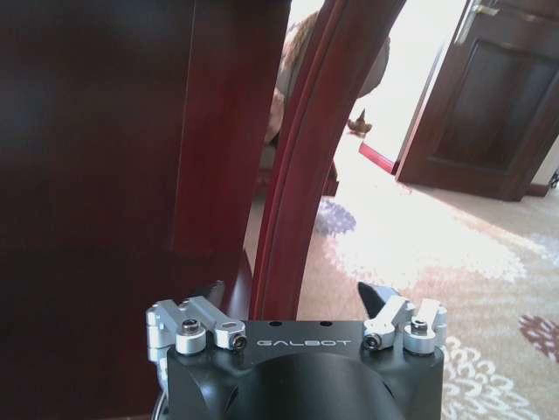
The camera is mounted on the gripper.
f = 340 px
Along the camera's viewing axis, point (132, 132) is 68 centimeters out.
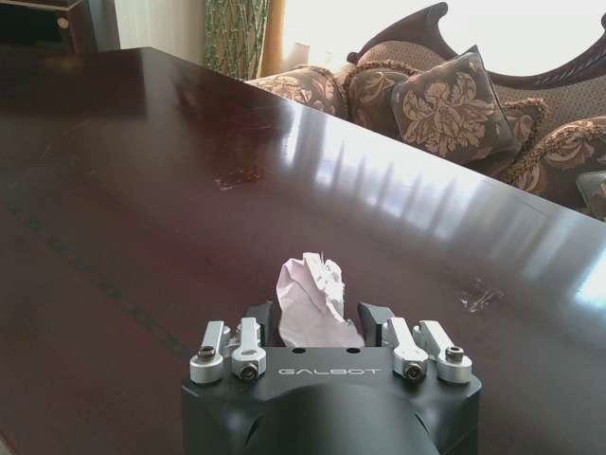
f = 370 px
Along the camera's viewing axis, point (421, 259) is 29 centimeters out.
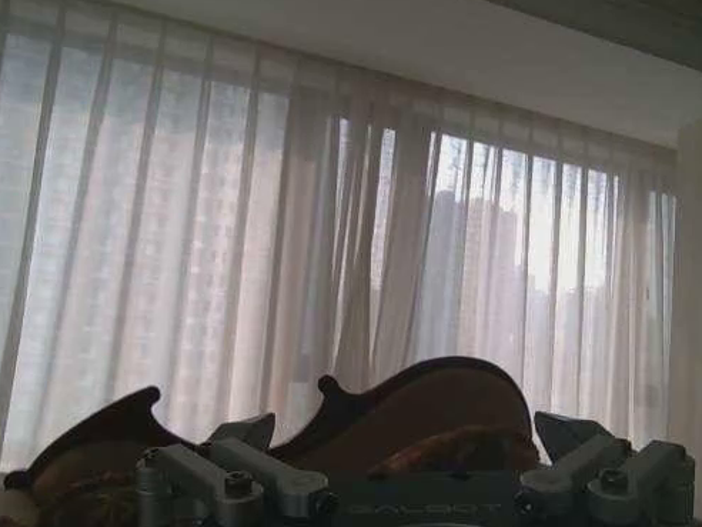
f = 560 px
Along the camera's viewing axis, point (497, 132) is 294 centimeters out.
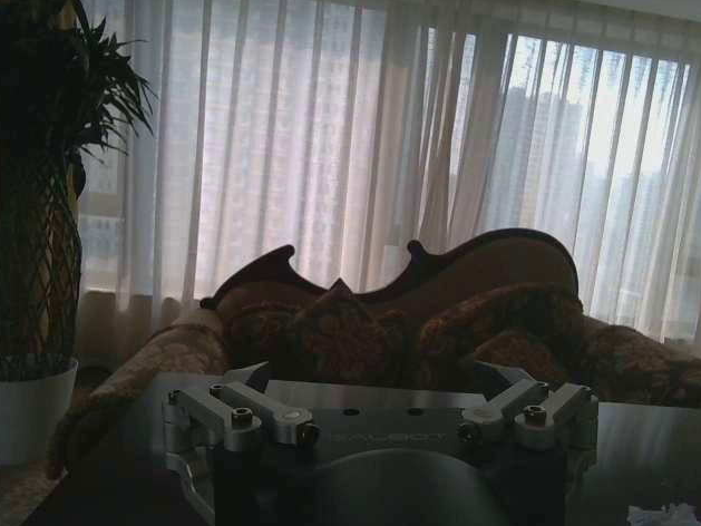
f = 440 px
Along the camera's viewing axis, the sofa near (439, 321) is 177 centimeters out.
